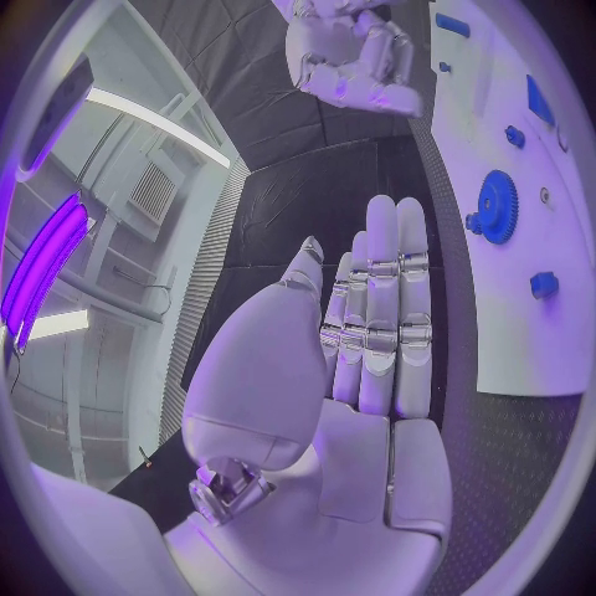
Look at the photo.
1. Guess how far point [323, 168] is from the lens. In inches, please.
Depth: 37 inches.
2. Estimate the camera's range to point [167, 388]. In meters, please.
Depth: 1.18 meters.
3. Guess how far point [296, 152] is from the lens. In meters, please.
It's roughly 1.04 meters from the lens.
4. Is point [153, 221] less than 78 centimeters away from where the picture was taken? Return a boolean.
False
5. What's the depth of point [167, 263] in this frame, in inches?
Point [167, 263] sits about 63 inches away.
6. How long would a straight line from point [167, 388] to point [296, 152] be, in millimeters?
About 1897 millimeters apart.
